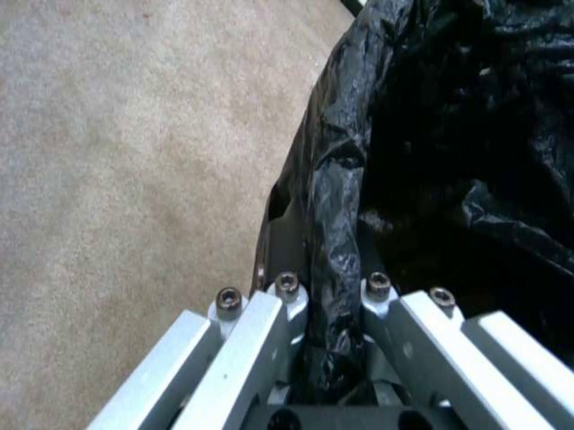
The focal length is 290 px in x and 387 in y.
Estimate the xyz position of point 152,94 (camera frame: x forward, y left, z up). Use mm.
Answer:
(509, 234, 156)

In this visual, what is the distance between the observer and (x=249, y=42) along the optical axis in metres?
0.735

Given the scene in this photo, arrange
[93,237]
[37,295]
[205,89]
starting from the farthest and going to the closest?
[205,89] > [93,237] > [37,295]

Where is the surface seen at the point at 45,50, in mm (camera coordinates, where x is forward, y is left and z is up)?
(427, 353, 180)

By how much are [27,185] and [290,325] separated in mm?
417

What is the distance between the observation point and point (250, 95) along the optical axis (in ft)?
2.174

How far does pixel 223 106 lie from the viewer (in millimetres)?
600

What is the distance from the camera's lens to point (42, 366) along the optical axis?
0.301 m

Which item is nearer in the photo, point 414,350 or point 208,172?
point 414,350

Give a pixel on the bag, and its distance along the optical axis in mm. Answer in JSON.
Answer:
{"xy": [335, 239], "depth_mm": 90}

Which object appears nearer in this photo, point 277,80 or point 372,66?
point 372,66

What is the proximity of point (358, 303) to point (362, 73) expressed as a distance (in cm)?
6.1

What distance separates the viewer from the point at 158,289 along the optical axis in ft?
1.304

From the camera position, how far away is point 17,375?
28.8cm

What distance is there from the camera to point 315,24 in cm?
100.4

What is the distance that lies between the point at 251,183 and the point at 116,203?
9.34 inches

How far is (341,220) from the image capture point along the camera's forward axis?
3.63 inches
